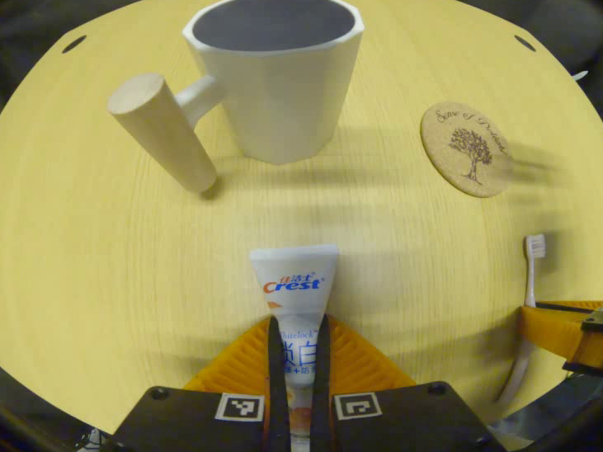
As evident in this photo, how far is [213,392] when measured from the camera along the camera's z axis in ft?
0.24

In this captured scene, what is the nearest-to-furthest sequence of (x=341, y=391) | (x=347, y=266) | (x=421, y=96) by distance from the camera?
(x=341, y=391)
(x=347, y=266)
(x=421, y=96)

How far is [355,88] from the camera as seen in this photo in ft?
0.64

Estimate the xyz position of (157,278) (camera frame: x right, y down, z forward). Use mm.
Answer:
(-97, 41, 157)

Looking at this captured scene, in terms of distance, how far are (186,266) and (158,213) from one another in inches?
1.92

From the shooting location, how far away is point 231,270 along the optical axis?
0.16 meters

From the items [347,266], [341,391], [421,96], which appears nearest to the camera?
[341,391]

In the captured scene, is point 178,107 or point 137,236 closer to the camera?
point 178,107

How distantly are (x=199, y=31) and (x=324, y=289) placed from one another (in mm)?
164

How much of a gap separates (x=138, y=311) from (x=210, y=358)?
63 mm

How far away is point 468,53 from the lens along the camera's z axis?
0.22m

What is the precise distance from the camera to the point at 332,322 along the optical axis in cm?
13.6

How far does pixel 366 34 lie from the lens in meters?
0.22

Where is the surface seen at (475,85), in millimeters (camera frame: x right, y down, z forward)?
(194, -173, 203)

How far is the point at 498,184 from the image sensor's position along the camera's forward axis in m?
0.17

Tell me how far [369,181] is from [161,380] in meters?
0.22

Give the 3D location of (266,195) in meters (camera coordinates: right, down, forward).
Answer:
(-0.023, -0.023, 0.172)

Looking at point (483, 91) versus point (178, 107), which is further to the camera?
point (483, 91)

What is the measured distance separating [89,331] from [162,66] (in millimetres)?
301

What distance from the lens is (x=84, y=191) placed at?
0.558ft

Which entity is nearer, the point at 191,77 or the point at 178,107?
the point at 178,107

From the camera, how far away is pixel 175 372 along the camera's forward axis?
0.14 metres

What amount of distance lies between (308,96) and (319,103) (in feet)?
0.04
